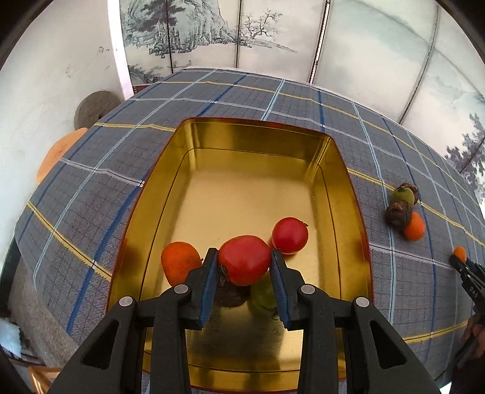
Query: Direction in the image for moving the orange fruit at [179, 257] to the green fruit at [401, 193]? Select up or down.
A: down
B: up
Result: B
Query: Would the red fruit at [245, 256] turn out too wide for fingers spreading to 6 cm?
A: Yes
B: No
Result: B
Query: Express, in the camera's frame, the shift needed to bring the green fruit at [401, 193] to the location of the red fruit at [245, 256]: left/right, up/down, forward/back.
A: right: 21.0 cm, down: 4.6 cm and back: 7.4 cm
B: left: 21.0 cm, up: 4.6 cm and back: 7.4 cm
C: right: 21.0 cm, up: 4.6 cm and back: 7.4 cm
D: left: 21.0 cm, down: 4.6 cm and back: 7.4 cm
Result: D
